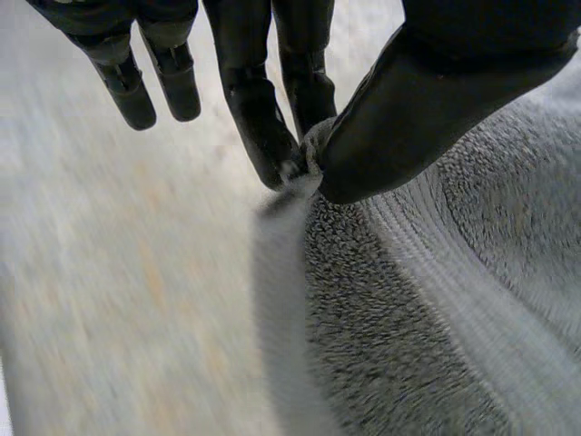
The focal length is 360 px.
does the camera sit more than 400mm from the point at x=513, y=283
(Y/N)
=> Y
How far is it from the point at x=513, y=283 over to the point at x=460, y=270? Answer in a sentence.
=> That's roughly 89mm.
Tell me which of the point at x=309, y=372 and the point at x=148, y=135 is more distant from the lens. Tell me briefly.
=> Farther: the point at x=148, y=135
